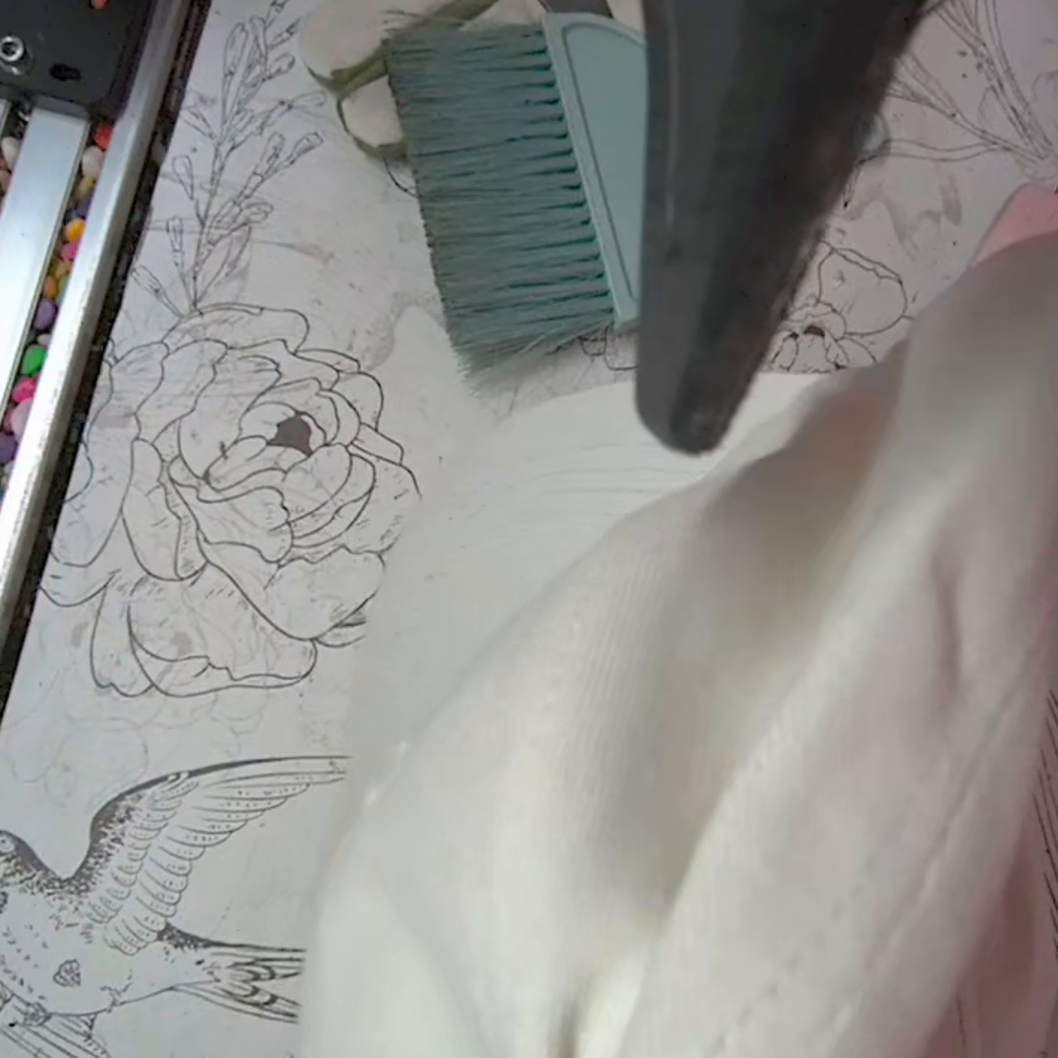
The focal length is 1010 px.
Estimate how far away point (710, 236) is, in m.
0.08
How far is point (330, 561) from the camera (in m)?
0.36
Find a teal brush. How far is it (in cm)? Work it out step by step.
Location: (523, 100)
Endpoints: (507, 25), (579, 339)
Span in the image = √((579 - 507)² + (339 - 25)²) = 322 px
Real span ≈ 11.8 cm
Distance from the camera = focal length · real span / span in the image = 1010 · 11.8 / 322 = 37.0 cm
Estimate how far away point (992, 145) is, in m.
0.43
